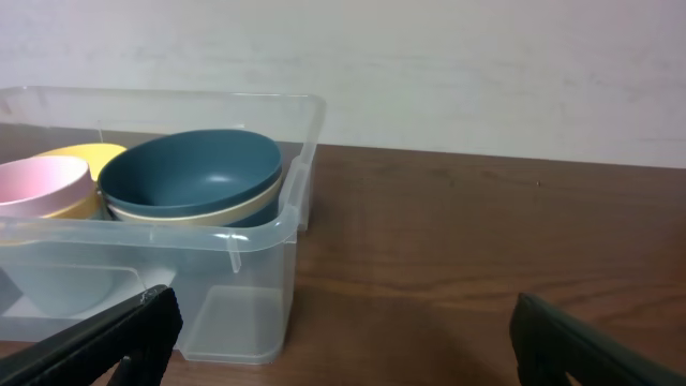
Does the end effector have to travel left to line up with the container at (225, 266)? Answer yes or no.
yes
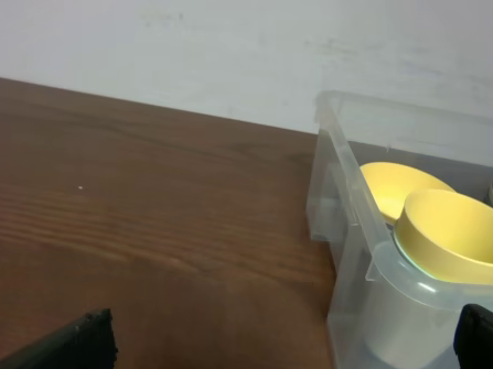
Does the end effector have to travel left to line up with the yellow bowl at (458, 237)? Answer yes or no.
no
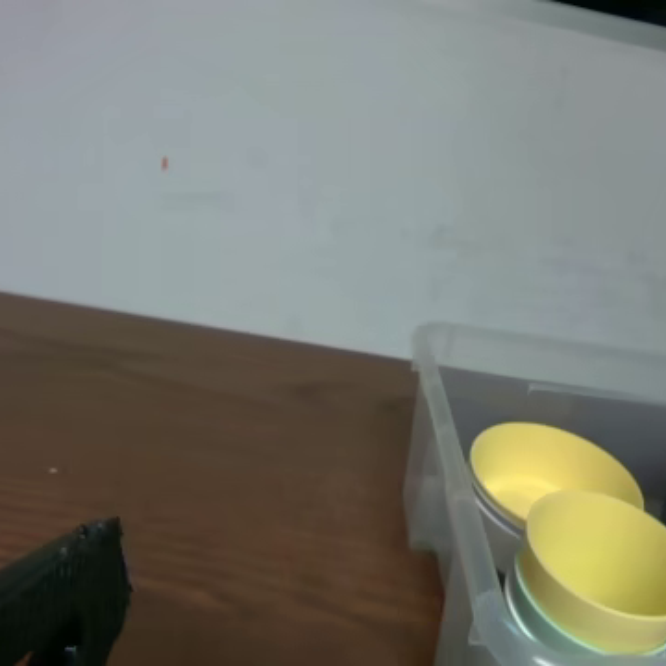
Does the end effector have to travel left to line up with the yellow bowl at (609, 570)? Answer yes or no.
no
